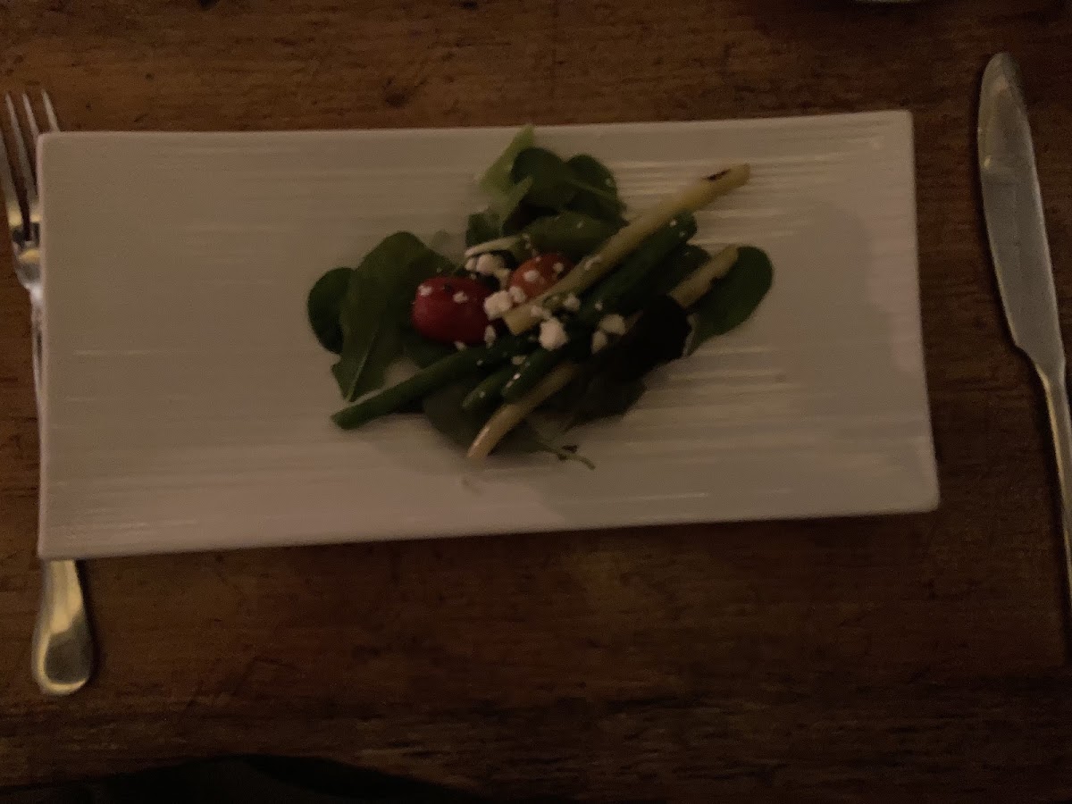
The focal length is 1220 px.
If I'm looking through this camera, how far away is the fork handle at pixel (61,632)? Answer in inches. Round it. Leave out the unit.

16

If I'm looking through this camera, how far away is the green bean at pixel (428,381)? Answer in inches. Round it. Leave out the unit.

16

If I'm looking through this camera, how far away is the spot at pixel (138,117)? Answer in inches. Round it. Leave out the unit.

17

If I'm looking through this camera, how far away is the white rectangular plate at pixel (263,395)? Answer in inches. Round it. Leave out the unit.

16

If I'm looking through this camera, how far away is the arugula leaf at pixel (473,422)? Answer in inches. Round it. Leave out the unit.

15

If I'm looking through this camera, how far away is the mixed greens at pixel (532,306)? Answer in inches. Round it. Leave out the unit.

15

